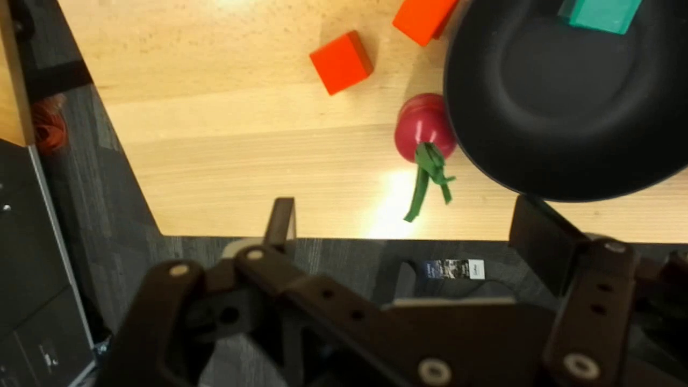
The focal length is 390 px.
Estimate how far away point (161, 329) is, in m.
0.084
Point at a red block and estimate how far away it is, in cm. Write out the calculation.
Location: (340, 58)
Endpoints: (319, 74), (365, 51)
Size in the image = sqrt((365 - 319)^2 + (74 - 51)^2) = 51 px
Actual size: about 4.1 cm
Distance from the camera = focal length * actual size / size in the image = 390 * 4.1 / 51 = 31.4 cm
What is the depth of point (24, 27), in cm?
143.8
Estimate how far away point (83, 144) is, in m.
1.669
